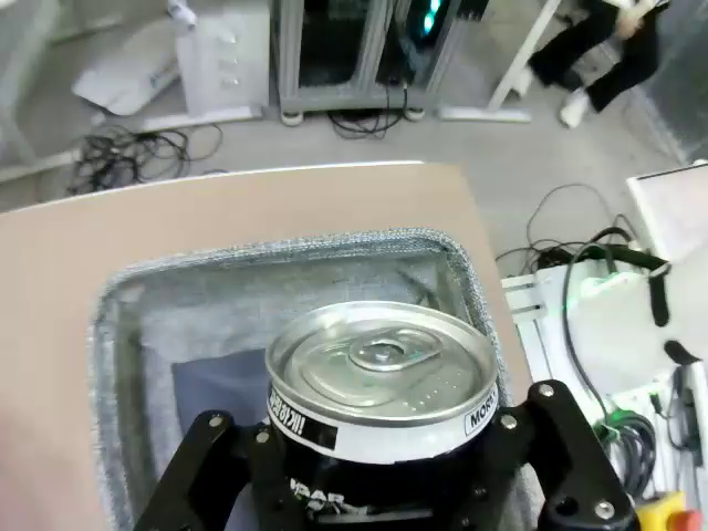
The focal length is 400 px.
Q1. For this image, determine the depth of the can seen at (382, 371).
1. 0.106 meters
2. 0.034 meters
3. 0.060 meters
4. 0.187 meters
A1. 1

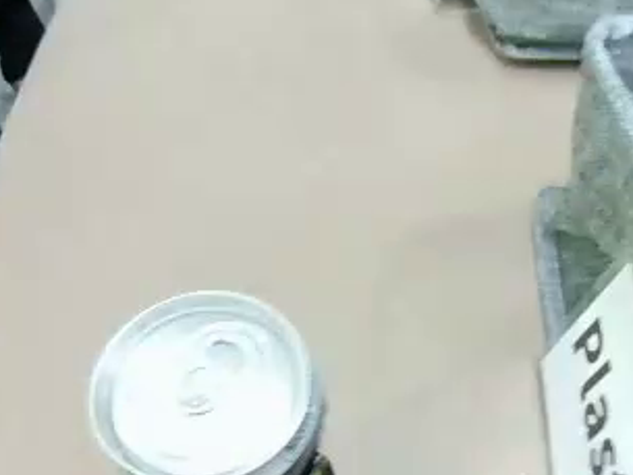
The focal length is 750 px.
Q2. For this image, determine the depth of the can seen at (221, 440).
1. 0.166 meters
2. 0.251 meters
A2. 1

